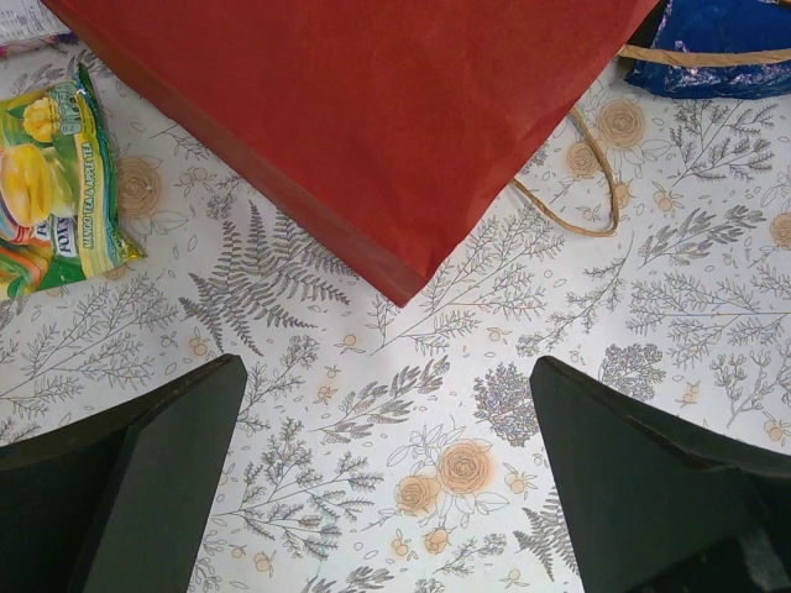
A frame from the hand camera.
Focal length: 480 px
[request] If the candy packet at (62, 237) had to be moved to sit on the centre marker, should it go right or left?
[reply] Right.
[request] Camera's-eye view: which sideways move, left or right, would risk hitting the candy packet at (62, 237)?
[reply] Left.
